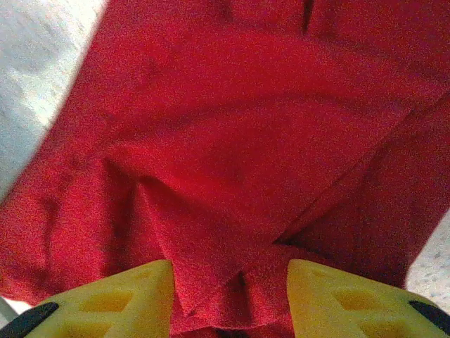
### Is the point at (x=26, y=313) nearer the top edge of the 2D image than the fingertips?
no

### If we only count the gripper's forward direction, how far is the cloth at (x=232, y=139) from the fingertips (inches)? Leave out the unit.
2.6

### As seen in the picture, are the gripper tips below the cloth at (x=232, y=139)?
yes

